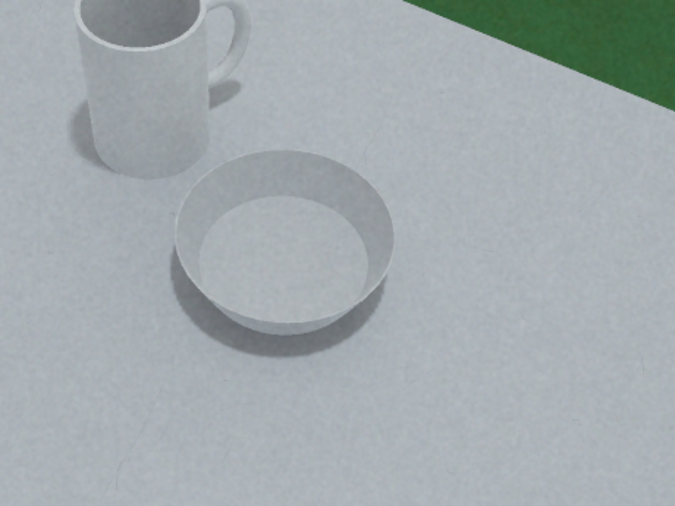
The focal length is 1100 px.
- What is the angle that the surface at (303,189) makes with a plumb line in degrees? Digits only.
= 25
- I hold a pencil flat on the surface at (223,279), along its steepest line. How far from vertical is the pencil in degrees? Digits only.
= 90
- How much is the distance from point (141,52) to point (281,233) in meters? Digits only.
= 0.130
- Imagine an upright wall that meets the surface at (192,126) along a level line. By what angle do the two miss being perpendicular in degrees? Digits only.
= 90
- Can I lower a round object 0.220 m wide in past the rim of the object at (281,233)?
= no
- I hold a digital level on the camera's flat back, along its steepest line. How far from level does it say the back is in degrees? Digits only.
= 37
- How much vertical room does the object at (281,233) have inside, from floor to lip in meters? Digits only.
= 0.027
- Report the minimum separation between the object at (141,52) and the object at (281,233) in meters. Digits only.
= 0.032
